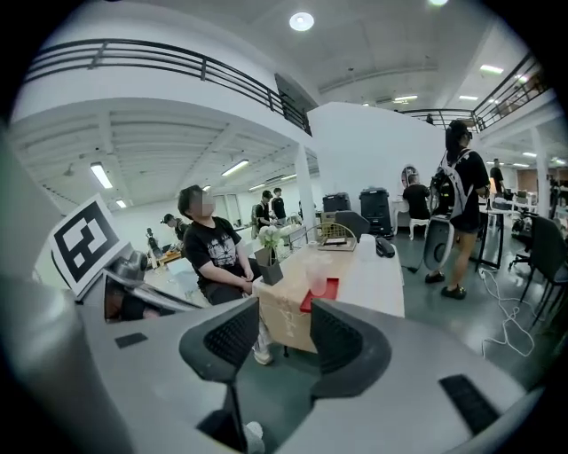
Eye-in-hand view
Which is the more faraway one, point (290, 187) or the cup @ (319, 282)?
=> point (290, 187)
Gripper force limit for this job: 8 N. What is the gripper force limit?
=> The gripper force limit is 8 N.
Estimate how far from the lens point (216, 285) is. [metres] Number only.
=> 0.77
How much distance separates the camera from point (270, 281) in metres? Number only.
=> 0.58
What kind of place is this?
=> A large indoor workspace
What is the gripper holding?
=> Nothing, it's empty
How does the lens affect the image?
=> Fisheye distortion with dark corners
